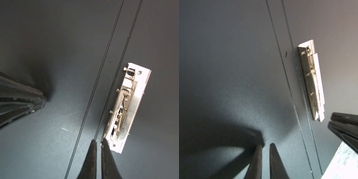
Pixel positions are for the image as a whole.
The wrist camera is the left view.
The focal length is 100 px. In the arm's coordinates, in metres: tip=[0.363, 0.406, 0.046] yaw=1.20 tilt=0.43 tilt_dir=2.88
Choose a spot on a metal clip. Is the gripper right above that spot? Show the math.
Metal clip: at (128, 107)
Spot straight below the gripper: (98, 130)
Error right in the image ≈ 0.035 m
Error up in the image ≈ 0.028 m
Image right, in the arm's axes = (cos(yaw), sin(yaw)) = (cos(1.20), sin(1.20)) = (0.362, 0.932)
Image up, in the arm's axes = (-sin(yaw), cos(yaw)) = (-0.932, 0.362)
Move = error right * image right + error up * image up = 0.035 * (0.362, 0.932) + 0.028 * (-0.932, 0.362) = (-0.013, 0.043) m
Goal = tip + move = (0.363, 0.406) + (-0.013, 0.043) = (0.350, 0.449) m
Distance to move = sqrt((-0.013)^2 + 0.043^2) = 0.045 m
Lined up (within 0.02 m)? 0.045 >= 0.02, so no
